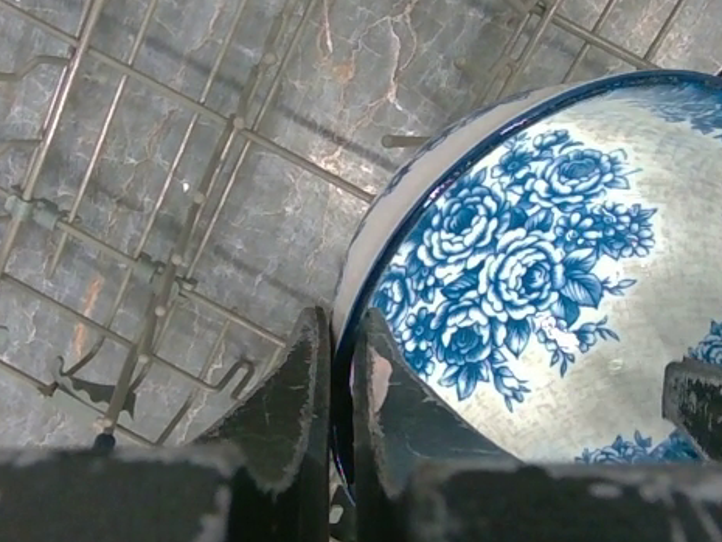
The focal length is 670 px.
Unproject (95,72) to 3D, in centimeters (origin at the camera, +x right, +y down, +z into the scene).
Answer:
(-14.3, -10.7, 35.2)

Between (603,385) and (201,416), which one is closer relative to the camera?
(603,385)

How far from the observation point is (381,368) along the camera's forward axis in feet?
0.338

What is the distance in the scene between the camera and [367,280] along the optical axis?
0.411ft

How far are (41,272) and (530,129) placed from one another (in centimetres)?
33.1

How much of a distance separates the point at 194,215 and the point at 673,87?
0.282 metres

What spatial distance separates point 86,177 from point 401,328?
0.268 meters

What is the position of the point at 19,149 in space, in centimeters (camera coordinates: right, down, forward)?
(-19.3, -6.8, 37.1)

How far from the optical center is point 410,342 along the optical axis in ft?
0.565

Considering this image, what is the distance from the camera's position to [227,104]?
35.0 centimetres

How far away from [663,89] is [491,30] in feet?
0.659

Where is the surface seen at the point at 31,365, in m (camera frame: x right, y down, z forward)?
(-0.205, 0.059, 0.416)

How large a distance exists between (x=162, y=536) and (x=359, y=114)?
0.324 meters

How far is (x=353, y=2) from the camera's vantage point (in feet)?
1.069

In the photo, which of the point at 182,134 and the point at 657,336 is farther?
the point at 182,134

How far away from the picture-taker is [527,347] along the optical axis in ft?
0.611

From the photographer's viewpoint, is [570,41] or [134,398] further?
[134,398]

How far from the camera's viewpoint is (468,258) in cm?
17.2

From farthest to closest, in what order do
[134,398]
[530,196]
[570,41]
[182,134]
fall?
[134,398], [182,134], [570,41], [530,196]

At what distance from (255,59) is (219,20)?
2.6cm

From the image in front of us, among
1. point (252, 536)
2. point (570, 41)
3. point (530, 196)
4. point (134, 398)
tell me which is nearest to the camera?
point (252, 536)

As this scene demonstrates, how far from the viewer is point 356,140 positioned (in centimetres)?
34.8

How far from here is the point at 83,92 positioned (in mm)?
356
